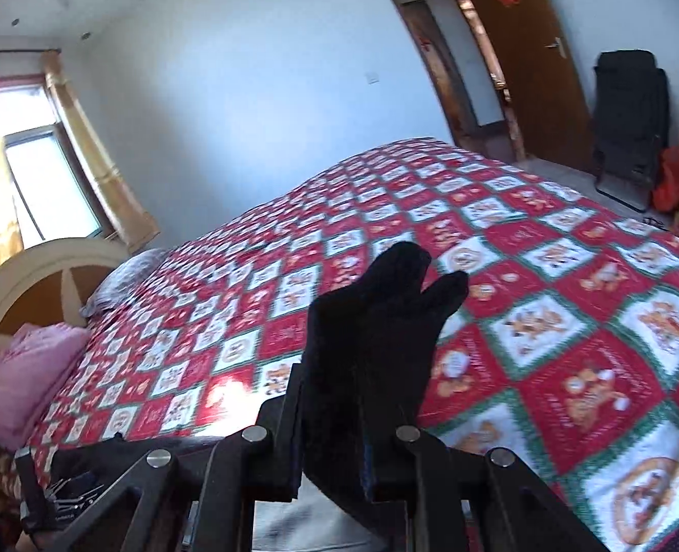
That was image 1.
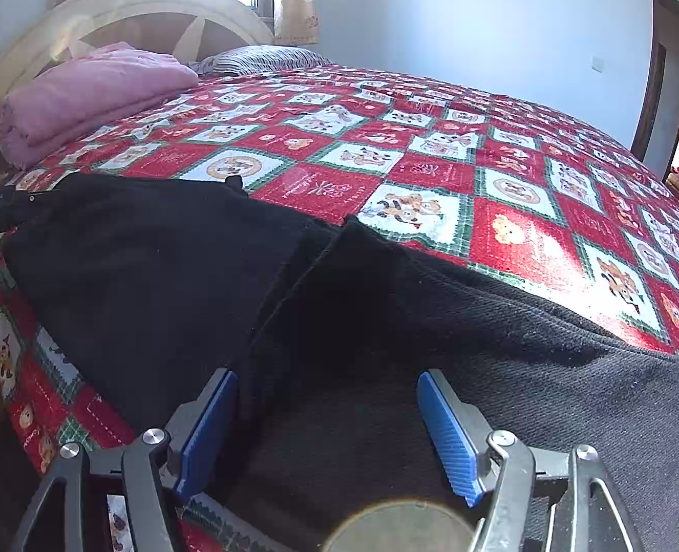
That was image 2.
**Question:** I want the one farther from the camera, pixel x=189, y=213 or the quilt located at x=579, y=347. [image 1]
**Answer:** pixel x=189, y=213

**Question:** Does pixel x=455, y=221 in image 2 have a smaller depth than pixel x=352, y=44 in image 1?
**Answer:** yes

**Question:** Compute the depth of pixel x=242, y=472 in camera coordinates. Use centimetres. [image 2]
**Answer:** 9.8 cm

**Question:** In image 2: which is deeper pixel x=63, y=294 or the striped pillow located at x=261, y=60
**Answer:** the striped pillow located at x=261, y=60

